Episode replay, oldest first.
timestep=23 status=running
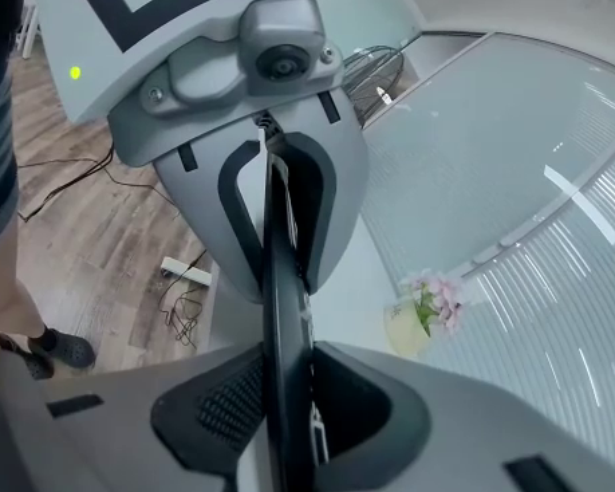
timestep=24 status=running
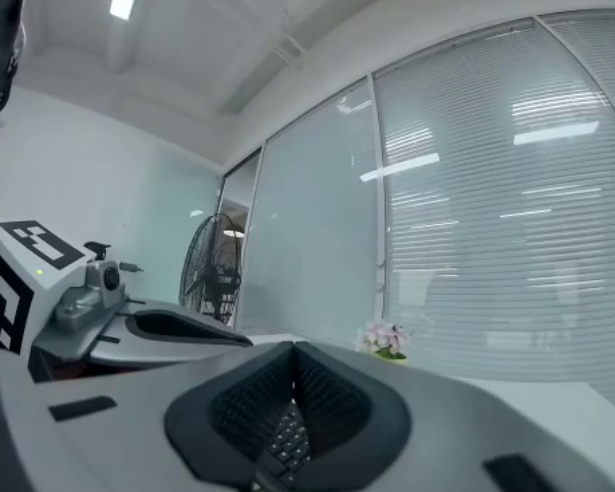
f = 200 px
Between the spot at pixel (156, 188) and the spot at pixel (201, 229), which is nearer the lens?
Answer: Comparing the spot at pixel (201, 229) with the spot at pixel (156, 188), the nearer to the camera is the spot at pixel (201, 229).
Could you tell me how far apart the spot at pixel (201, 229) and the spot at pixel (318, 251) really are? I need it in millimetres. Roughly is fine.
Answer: The spot at pixel (201, 229) and the spot at pixel (318, 251) are 729 millimetres apart.
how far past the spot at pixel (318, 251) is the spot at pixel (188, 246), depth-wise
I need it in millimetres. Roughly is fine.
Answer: From the camera, the spot at pixel (188, 246) is more distant than the spot at pixel (318, 251) by 925 millimetres.
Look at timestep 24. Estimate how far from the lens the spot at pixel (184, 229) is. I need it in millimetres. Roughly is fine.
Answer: The distance between the camera and the spot at pixel (184, 229) comes out to 1923 millimetres.
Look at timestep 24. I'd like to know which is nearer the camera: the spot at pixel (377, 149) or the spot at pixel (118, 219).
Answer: In the depth comparison of the spot at pixel (377, 149) and the spot at pixel (118, 219), the closer one is the spot at pixel (377, 149).
